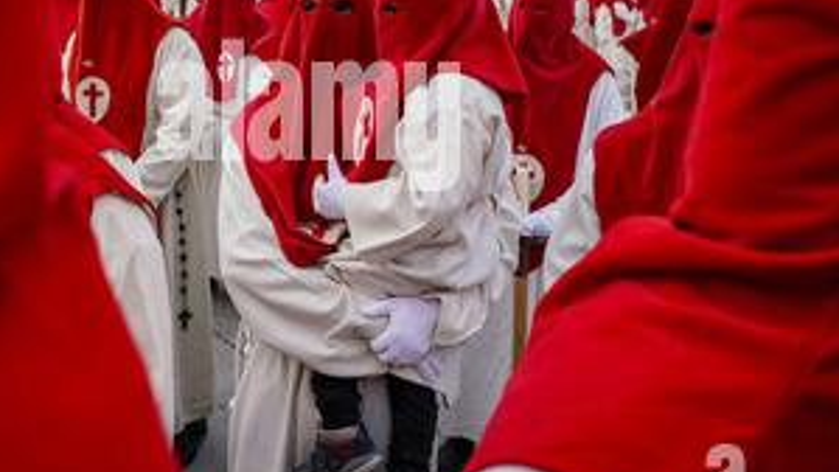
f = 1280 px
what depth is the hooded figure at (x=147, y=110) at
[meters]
3.732 m
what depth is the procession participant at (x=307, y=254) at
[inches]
101.5 in
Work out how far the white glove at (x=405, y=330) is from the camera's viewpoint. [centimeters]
247.4 cm
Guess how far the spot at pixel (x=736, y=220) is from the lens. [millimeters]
1442 mm
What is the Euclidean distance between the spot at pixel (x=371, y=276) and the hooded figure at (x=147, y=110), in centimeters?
137.7 cm
